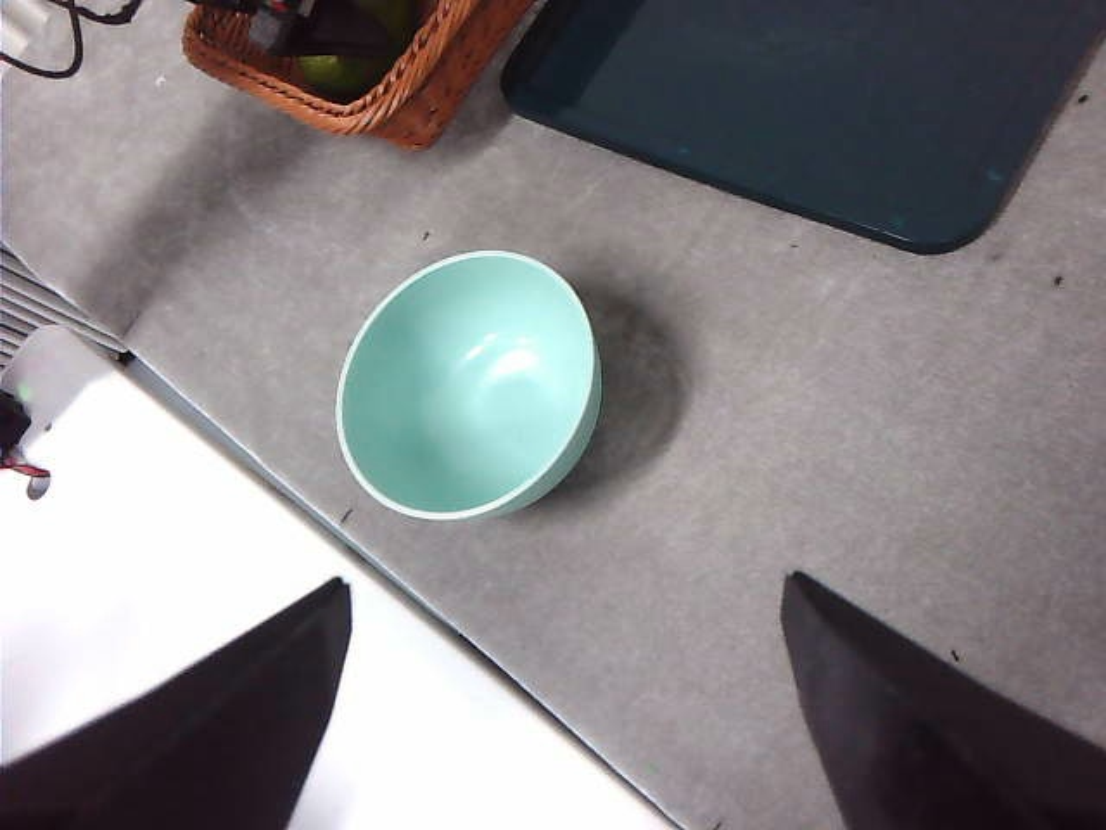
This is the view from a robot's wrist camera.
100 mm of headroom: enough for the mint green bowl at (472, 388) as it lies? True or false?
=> True.
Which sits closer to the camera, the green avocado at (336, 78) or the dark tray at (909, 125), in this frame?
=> dark tray
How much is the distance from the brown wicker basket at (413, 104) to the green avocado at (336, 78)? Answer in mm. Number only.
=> 65
